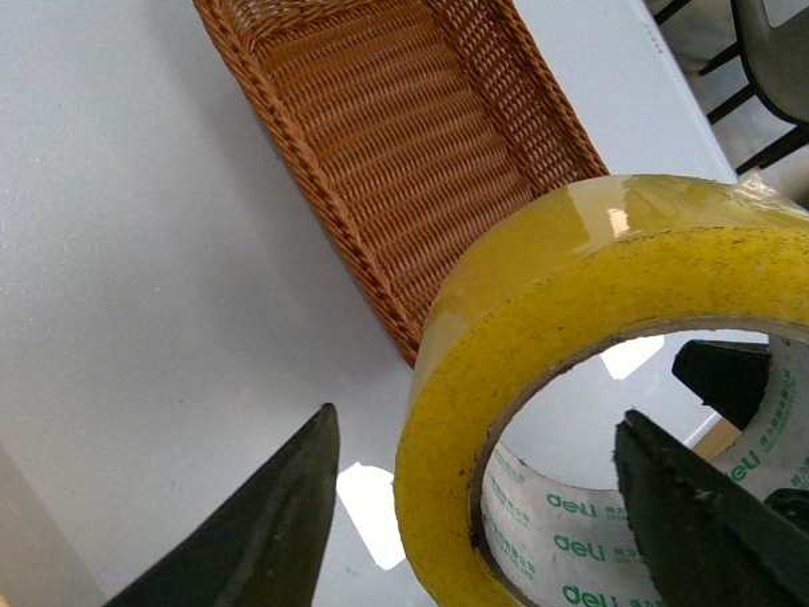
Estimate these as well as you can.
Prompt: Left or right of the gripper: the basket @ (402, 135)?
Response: Pretty sure it's left.

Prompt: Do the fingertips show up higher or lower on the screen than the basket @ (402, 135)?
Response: In the 2D image, the fingertips appear lower than the basket @ (402, 135).

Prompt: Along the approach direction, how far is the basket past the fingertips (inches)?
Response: 15.3 inches more.

